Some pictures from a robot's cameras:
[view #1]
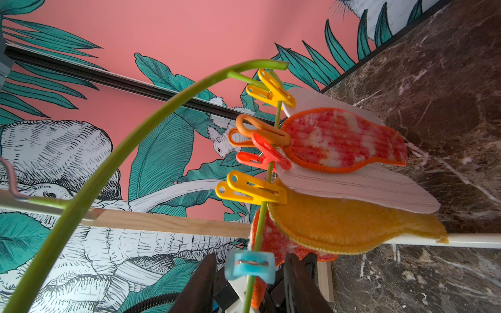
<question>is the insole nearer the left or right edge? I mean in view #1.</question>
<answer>right</answer>
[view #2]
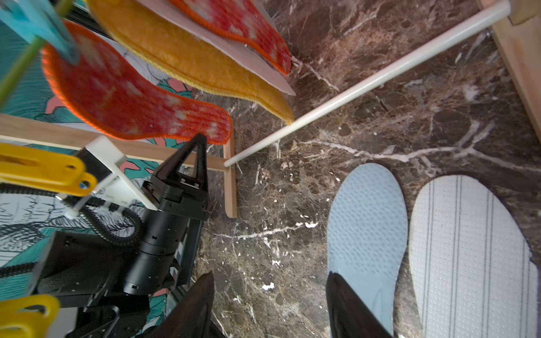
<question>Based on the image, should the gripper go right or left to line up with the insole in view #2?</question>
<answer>left</answer>
